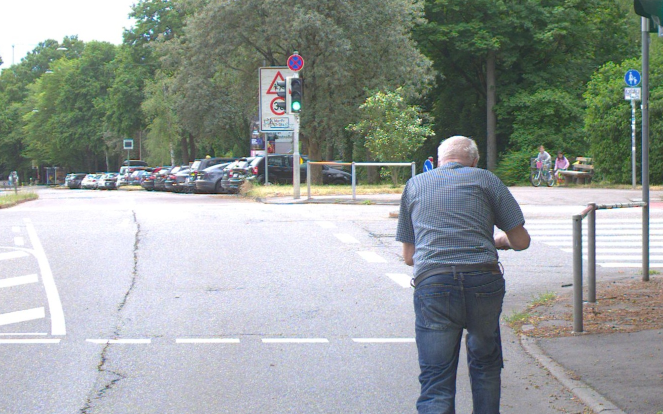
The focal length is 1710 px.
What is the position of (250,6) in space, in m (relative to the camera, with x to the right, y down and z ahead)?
(-2.42, -6.01, 51.51)

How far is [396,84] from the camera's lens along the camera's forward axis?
167 ft

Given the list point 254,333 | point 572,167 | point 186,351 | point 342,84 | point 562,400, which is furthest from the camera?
point 572,167

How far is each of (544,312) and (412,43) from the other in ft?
115

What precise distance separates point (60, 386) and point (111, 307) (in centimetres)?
502

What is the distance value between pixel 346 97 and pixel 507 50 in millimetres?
10683

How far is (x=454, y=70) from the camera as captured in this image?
6098 centimetres

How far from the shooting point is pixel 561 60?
203 feet

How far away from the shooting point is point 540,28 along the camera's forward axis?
61559 mm

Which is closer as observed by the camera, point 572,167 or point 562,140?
point 572,167

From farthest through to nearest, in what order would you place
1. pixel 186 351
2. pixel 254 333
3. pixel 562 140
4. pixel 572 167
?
1. pixel 562 140
2. pixel 572 167
3. pixel 254 333
4. pixel 186 351

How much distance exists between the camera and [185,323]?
1484 cm

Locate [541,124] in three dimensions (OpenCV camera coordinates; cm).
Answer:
(737, -289, 6005)

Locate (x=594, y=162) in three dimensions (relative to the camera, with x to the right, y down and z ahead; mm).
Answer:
(8918, -1503, 58017)

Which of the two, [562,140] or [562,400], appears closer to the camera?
[562,400]

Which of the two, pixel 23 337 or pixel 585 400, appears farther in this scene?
pixel 23 337

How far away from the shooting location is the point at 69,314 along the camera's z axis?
1561 cm

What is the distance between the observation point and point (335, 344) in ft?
44.5

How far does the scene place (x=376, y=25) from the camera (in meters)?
52.3

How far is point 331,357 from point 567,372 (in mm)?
1861

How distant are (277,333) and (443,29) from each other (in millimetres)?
46509

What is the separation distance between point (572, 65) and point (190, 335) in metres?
49.4

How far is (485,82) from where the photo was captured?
63300 millimetres
